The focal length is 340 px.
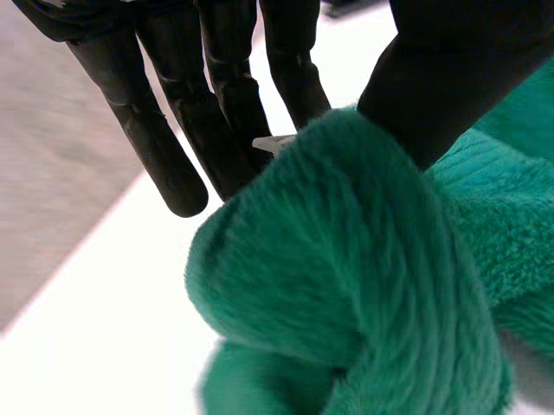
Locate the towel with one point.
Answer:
[346, 260]

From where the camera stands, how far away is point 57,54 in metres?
0.53

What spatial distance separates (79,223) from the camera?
56.2 cm

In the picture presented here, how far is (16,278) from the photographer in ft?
1.66

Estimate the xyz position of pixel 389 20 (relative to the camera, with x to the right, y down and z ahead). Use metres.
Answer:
(0.149, -0.253, 0.447)

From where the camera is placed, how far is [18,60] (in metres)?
0.49

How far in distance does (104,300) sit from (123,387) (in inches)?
5.53

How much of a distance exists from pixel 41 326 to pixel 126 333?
178 mm

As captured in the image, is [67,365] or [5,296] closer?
[67,365]

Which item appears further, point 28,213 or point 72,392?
point 28,213

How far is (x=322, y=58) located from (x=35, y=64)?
1.421ft

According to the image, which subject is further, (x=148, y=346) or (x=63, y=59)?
(x=63, y=59)

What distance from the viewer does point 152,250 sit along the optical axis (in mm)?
453

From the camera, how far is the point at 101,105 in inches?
22.62

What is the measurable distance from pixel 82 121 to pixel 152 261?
29.2cm

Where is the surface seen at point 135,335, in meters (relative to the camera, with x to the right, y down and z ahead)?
(-0.152, 0.134, 0.360)

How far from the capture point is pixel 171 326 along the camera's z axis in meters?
0.35

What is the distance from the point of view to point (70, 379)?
358 millimetres
